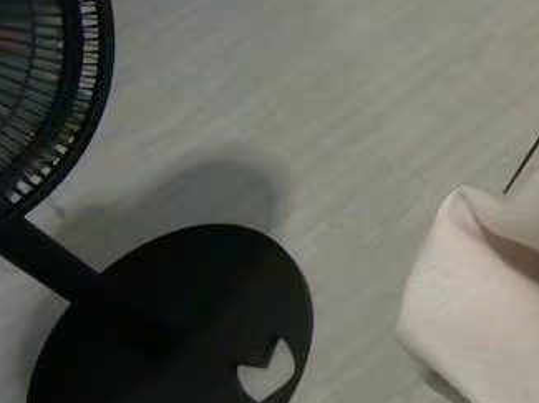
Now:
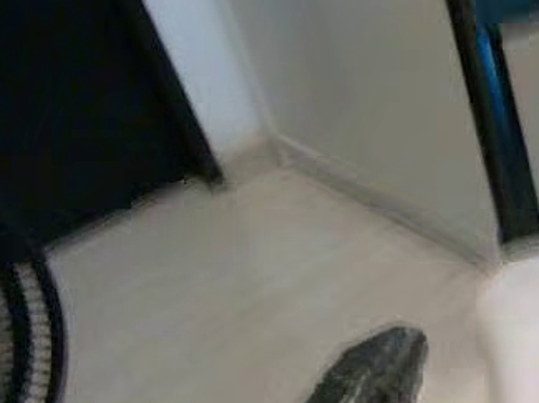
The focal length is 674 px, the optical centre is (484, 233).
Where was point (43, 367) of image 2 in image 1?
[85, 28]
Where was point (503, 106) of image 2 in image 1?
out of view
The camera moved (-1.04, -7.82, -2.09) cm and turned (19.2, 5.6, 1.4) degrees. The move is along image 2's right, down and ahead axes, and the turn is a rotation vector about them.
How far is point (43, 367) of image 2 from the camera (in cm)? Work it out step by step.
Same point in image 1: (85, 28)
Lens distortion: too large to triangulate
Depth ~ 49.0 cm
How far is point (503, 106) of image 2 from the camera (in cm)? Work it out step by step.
Same point in image 1: out of view, so can't triangulate
Depth ~ 30.9 cm
